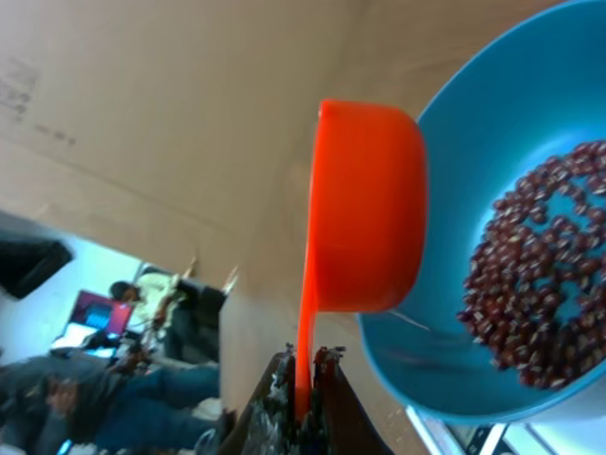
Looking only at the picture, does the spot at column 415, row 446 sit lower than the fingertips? yes
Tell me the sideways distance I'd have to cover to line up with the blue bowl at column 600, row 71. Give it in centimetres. right by 11.8 centimetres
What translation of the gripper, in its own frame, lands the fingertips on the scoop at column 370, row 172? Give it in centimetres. right by 1.3 centimetres, up by 4.2 centimetres and forward by 2.2 centimetres
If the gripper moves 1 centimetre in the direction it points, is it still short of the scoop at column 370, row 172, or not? yes
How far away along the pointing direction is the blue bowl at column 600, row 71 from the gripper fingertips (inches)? about 4.3 inches
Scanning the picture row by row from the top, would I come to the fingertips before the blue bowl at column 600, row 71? no
